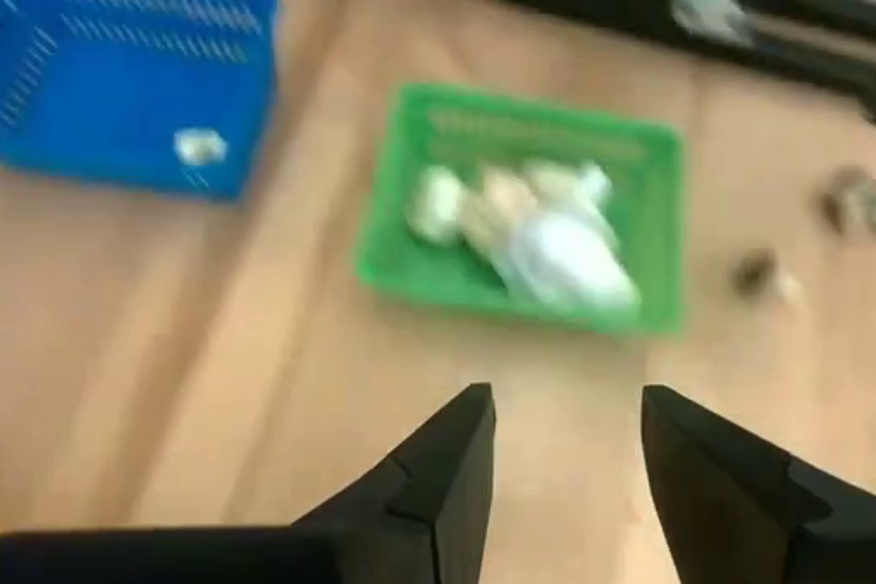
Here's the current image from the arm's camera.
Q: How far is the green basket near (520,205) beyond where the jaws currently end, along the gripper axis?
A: ~0.174 metres
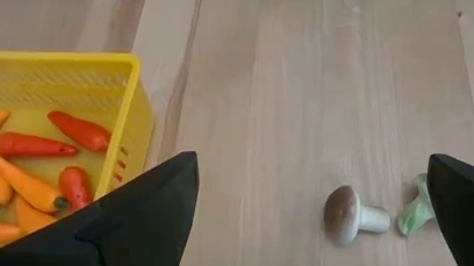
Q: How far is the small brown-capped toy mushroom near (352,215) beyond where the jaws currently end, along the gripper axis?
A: ~0.060 metres
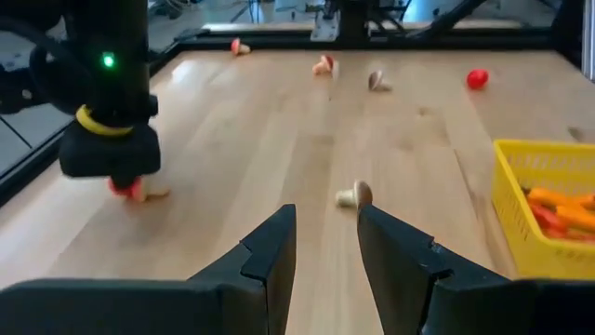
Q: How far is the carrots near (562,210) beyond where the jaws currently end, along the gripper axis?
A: ~0.134 metres
